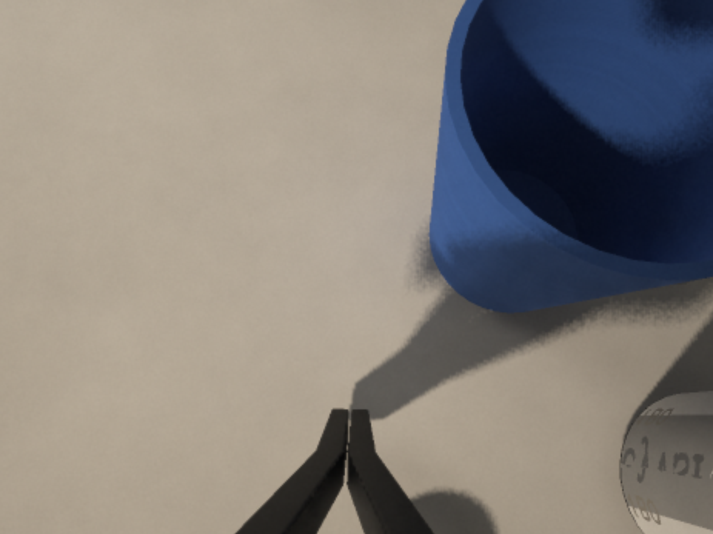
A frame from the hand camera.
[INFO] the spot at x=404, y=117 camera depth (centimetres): 21
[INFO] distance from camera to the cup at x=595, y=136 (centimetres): 17
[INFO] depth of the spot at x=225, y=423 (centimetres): 18
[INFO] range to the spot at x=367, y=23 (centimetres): 22
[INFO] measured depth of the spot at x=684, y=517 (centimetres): 14
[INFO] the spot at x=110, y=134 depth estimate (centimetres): 20
